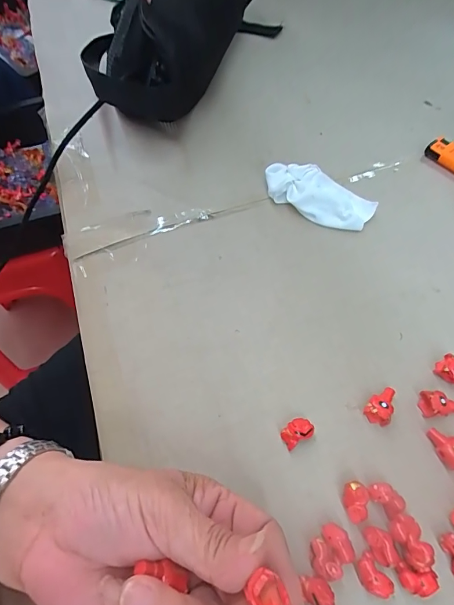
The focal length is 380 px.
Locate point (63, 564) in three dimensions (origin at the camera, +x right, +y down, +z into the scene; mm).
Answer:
(-73, 118, 172)

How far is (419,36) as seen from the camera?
0.50m

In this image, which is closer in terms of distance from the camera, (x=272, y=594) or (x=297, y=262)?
(x=272, y=594)

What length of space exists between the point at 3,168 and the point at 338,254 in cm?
62.8

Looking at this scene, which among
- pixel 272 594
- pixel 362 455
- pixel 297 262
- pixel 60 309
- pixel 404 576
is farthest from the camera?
pixel 60 309

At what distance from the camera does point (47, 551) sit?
0.570ft

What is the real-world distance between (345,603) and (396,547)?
4.2 centimetres

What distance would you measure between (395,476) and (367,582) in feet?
0.20

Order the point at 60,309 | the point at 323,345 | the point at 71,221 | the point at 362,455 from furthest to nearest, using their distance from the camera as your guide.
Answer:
the point at 60,309 > the point at 71,221 > the point at 323,345 > the point at 362,455

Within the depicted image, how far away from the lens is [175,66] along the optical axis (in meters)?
0.36

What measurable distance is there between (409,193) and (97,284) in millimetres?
288

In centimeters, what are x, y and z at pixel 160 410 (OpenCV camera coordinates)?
(-4.6, 7.5, 26.5)

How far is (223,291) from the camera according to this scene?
301 mm

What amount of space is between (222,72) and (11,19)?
2.628ft

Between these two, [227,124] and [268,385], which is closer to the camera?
[268,385]

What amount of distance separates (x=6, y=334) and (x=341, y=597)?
1.19 meters

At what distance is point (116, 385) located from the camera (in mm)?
277

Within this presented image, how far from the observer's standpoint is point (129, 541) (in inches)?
6.66

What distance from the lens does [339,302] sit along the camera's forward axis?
0.30 metres

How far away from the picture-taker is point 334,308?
294mm

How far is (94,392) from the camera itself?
10.86 inches

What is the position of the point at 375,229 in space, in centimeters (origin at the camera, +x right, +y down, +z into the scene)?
(12.7, -6.2, 32.8)

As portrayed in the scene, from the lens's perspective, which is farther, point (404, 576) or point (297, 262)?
point (297, 262)
